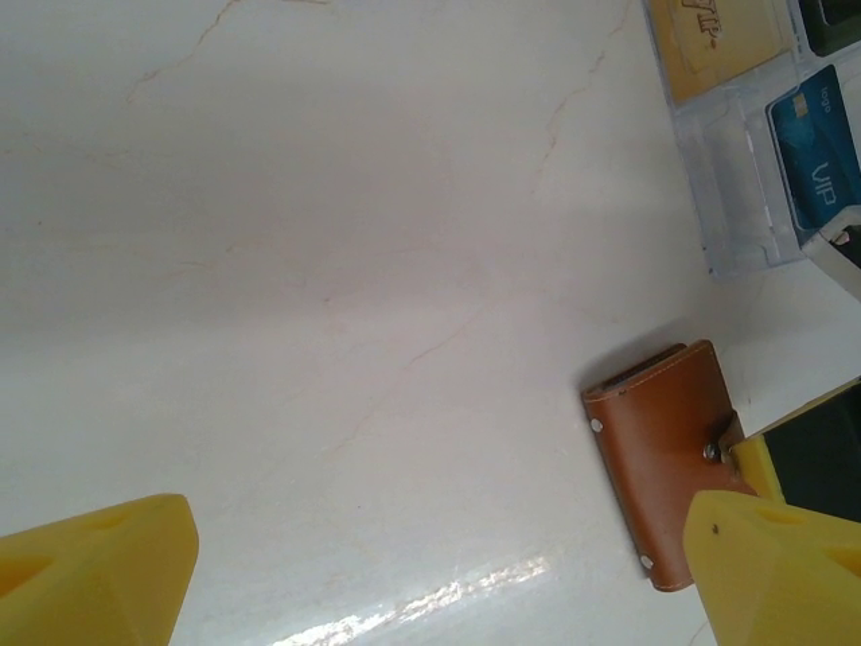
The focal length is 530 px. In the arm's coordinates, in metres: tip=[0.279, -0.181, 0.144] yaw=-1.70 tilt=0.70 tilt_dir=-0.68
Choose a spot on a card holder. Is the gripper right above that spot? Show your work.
Card holder: at (666, 464)
Spot straight below the gripper: (309, 451)
Offset right in the picture ≈ 0.168 m
Offset up in the picture ≈ -0.013 m
Picture right, in the arm's axes = (cos(yaw), sin(yaw)) = (cos(-1.70), sin(-1.70)) = (-0.129, -0.992)
Picture up, in the arm's axes = (-sin(yaw), cos(yaw)) = (0.992, -0.129)
Move = offset right × picture right + offset up × picture up = 0.168 × (-0.129, -0.992) + (-0.013) × (0.992, -0.129) = (-0.035, -0.165) m
Goal = tip + move = (0.279, -0.181) + (-0.035, -0.165) = (0.244, -0.346) m
Length of the move = √((-0.035)² + (-0.165)²) = 0.169 m
Lined up (within 0.02 m)? 0.169 ≥ 0.02, so no
